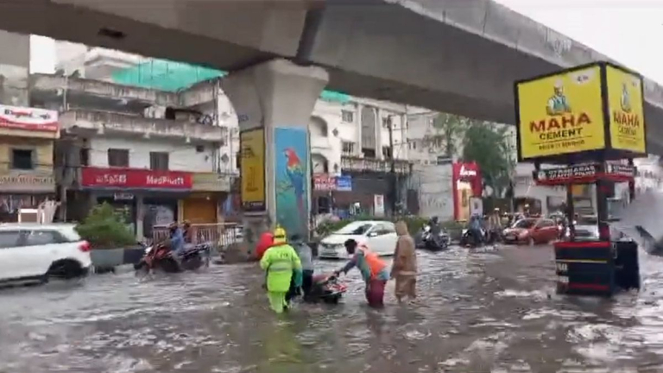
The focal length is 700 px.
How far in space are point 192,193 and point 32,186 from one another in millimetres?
8173

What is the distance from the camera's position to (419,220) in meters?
35.7

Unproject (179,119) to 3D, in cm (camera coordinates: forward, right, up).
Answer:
(3750, -818, 359)

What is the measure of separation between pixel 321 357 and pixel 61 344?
3.55 meters

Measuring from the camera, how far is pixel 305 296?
12289 mm

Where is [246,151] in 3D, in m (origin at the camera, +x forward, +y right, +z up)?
(22.72, -2.77, 1.14)

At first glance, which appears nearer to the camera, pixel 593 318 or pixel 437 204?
pixel 593 318

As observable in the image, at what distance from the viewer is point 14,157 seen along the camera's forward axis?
30.0m

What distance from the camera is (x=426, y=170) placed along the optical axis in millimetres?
49406

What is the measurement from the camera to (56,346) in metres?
8.79

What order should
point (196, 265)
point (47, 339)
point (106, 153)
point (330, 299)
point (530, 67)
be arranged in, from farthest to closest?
point (106, 153)
point (530, 67)
point (196, 265)
point (330, 299)
point (47, 339)

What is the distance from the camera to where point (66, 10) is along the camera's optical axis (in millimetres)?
15500

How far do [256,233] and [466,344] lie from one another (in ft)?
48.1

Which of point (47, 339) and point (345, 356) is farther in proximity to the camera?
point (47, 339)

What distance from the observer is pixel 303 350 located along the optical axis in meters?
8.02

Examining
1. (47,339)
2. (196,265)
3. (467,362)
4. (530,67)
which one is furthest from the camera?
(530,67)

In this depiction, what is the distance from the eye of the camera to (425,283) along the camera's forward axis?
15391 millimetres

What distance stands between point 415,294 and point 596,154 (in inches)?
159

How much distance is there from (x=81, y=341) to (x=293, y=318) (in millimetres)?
3042

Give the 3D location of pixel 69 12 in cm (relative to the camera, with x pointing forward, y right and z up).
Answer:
(1562, -586, 389)

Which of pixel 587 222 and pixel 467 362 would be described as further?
pixel 587 222

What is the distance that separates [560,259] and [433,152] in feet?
152

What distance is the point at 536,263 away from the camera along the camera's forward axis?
20.5m
